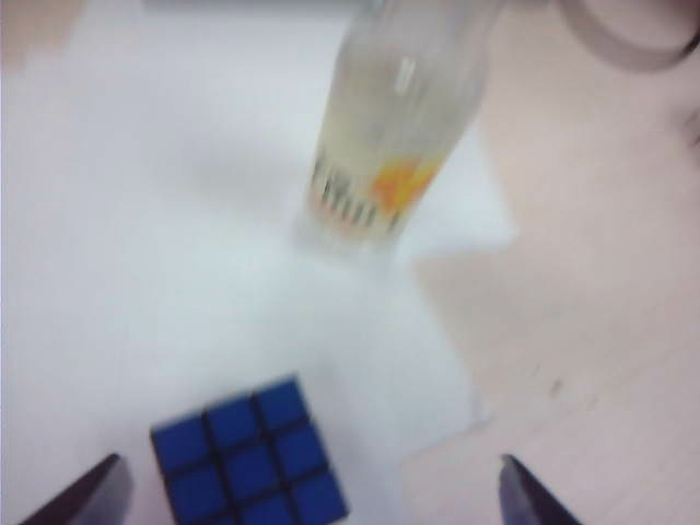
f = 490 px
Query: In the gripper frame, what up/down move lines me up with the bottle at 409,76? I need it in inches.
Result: up: 2.0 inches
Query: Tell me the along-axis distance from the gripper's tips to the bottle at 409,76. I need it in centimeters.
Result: 12.7 centimeters
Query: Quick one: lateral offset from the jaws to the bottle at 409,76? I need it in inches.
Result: right: 1.0 inches
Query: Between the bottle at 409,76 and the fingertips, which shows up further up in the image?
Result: the bottle at 409,76
